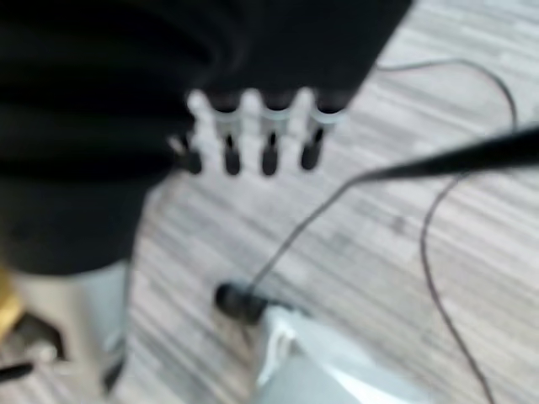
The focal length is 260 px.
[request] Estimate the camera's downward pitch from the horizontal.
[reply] Roughly 67°
